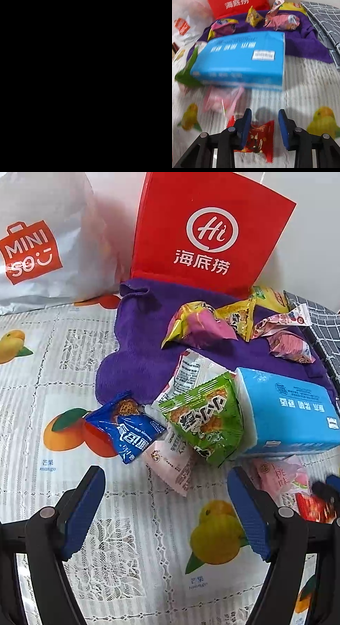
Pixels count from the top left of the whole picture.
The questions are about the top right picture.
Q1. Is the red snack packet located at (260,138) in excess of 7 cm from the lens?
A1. yes

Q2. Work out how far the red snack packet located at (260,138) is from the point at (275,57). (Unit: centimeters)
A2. It's about 9.5 cm.

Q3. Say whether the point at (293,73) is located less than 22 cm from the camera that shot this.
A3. yes

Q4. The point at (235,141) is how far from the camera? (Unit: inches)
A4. 2.6 in.

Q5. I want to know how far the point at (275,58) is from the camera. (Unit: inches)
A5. About 4.1 in from the camera.

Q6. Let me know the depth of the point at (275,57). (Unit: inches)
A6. About 4.1 in from the camera.

